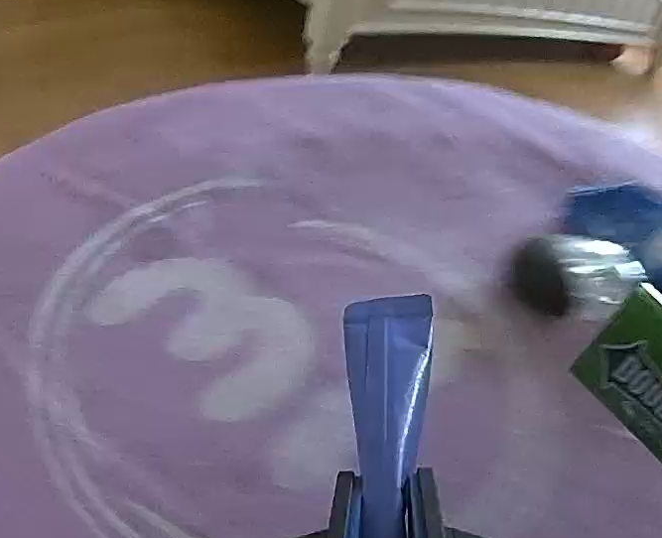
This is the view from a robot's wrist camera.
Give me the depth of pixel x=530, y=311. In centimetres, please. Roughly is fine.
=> about 20 centimetres
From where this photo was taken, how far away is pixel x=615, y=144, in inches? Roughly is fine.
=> about 12 inches
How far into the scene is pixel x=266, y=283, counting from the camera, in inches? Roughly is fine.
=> about 7 inches
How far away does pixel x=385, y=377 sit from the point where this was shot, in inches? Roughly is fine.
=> about 5 inches
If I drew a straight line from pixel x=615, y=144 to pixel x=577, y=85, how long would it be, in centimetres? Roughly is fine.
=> about 197 centimetres
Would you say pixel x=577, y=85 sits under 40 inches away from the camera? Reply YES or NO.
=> NO
